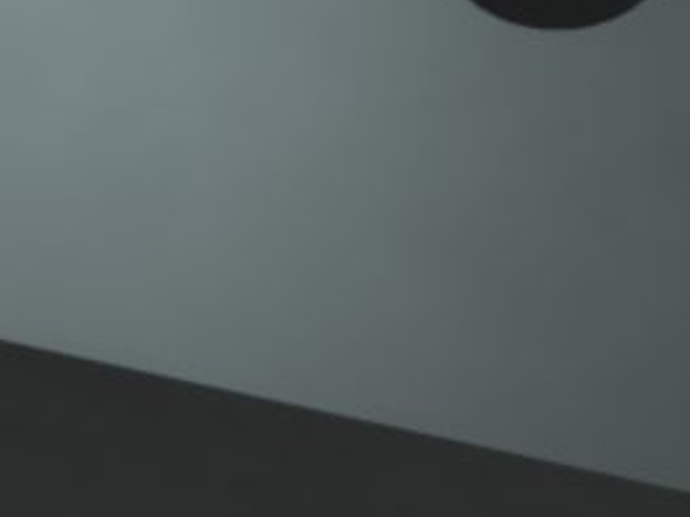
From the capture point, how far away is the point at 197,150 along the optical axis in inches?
16.35

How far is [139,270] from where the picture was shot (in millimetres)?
399

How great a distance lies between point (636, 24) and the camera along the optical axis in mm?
426

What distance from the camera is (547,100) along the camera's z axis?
41.6cm

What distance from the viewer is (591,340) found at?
38.0 centimetres

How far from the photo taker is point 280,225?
40.2 centimetres

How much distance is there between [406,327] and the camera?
386 mm
